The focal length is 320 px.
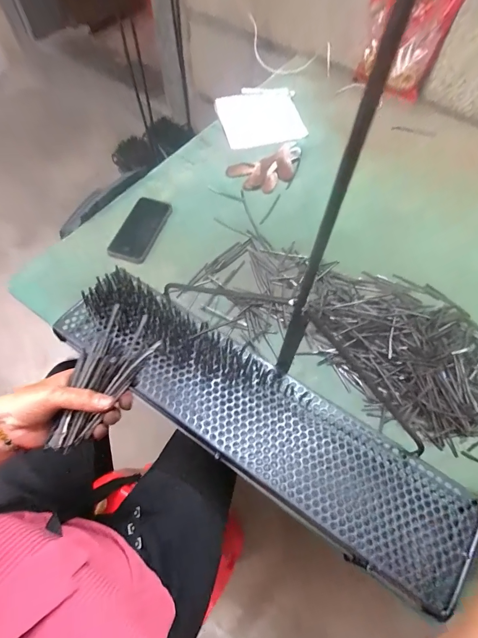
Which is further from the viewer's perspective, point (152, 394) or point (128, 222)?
point (128, 222)

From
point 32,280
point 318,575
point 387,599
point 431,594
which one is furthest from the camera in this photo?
point 318,575

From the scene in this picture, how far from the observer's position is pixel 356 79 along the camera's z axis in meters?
0.976

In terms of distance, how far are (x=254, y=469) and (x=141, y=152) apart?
1493 millimetres

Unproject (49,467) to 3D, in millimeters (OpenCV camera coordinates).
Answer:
(-315, 251, 504)

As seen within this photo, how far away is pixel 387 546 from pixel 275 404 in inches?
8.07

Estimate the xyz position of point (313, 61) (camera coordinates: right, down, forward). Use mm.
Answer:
(201, -678, 995)

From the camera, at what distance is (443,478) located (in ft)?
1.248

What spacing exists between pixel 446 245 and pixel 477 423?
38.3cm

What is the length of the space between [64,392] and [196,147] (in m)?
0.746

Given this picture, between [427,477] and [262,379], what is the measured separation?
24.0 cm

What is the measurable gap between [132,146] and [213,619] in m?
1.742

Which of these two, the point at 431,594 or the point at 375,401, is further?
the point at 375,401

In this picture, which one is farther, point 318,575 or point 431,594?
point 318,575

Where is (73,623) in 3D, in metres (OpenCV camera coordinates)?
(-0.122, 0.226, 0.207)

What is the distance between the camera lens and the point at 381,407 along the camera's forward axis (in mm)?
506

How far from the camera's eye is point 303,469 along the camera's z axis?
37.8 centimetres

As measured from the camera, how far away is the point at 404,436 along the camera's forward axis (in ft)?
1.592

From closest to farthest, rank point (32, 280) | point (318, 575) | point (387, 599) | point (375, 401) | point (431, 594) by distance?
point (431, 594)
point (375, 401)
point (32, 280)
point (387, 599)
point (318, 575)

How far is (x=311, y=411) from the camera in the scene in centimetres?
41.8

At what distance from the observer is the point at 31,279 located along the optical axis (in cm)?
64.7

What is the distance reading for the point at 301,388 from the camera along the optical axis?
0.436 m

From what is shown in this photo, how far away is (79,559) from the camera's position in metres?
0.266
